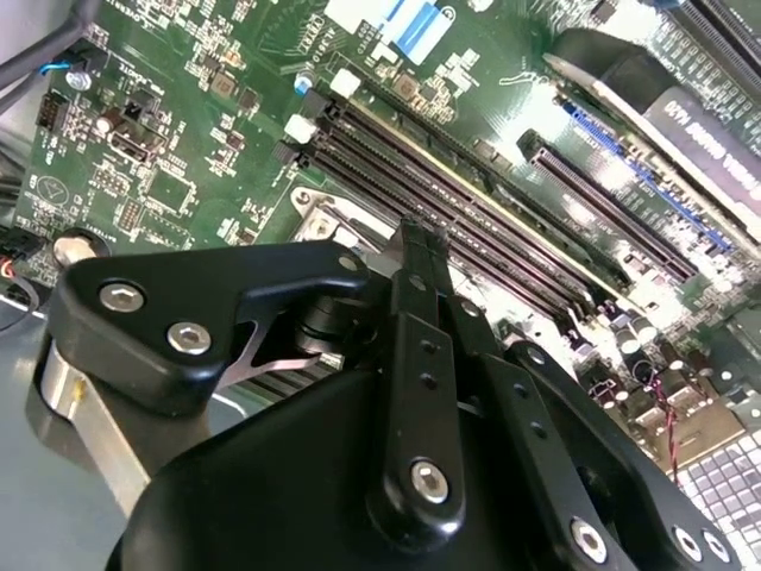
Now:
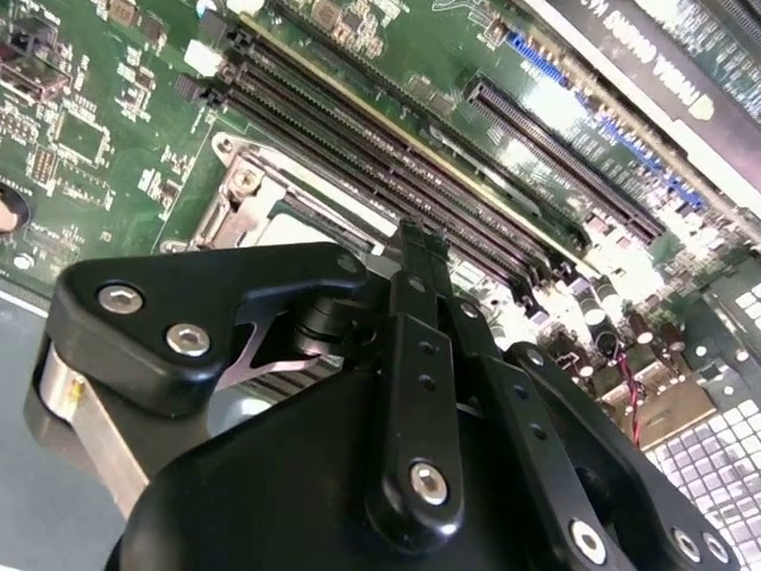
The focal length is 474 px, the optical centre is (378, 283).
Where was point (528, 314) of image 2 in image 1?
[573, 347]
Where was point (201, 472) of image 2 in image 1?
on the gripper
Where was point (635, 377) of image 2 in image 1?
[668, 401]
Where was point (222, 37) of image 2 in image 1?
[321, 111]
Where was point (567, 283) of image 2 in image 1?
[611, 319]
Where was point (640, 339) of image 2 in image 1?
[672, 366]
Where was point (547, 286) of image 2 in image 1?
[592, 321]
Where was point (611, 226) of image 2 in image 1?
[648, 266]
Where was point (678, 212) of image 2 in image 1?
[707, 253]
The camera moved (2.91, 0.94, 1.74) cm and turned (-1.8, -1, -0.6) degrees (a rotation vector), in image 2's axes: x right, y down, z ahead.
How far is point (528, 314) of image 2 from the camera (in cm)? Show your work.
In image 1: (573, 347)
Lens distortion: small
Corrected for the turn = (573, 347) rotated by (1.8, 1, 0.6) degrees = (581, 334)
Shift in x = 581 − 528 = 53 px
Pixels from centre = 581 − 378 = 203 px
Depth = (focal length × move right − pixels from centre × move ahead) / shift = (474 × 2.91 − 203 × 1.74) / 53 = (1379.34 − 353.22) / 53 = 1026.12 / 53 = 19.4 cm
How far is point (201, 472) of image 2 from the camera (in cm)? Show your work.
In image 1: it moves with the camera, so can't triangulate
Estimated depth ≈ 5.7 cm
